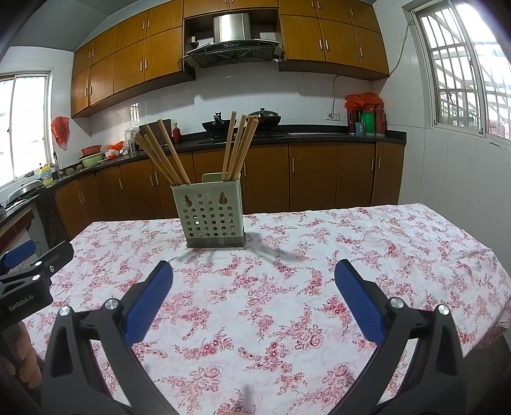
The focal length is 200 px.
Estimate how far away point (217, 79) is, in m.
1.716
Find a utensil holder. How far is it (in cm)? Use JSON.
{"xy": [210, 211], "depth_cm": 37.4}
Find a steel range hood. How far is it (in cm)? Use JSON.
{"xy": [233, 45], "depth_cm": 122.0}
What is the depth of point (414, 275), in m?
0.251
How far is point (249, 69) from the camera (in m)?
1.676
